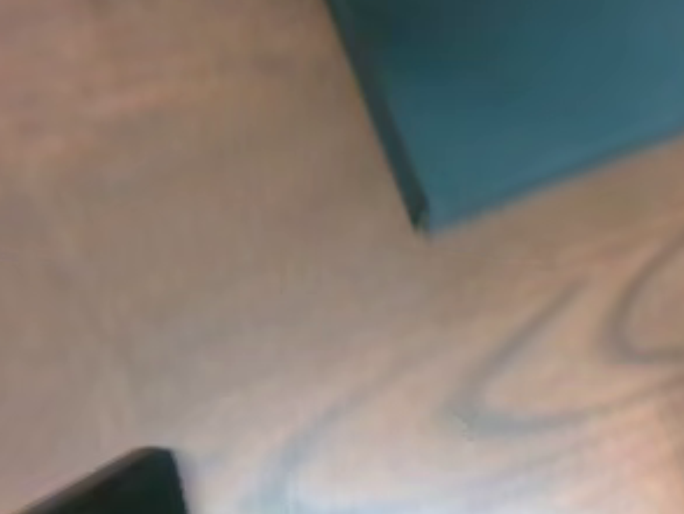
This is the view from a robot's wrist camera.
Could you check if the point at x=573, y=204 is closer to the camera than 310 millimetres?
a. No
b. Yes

a. No

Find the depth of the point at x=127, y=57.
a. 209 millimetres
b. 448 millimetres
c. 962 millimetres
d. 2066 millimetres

b. 448 millimetres

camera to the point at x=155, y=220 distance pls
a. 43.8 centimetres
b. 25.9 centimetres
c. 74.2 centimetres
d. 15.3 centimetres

a. 43.8 centimetres

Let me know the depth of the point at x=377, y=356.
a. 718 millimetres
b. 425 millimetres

b. 425 millimetres

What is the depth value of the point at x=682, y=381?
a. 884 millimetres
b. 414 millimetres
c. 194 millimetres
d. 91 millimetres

b. 414 millimetres

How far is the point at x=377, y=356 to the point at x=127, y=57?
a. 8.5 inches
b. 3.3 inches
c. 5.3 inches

a. 8.5 inches

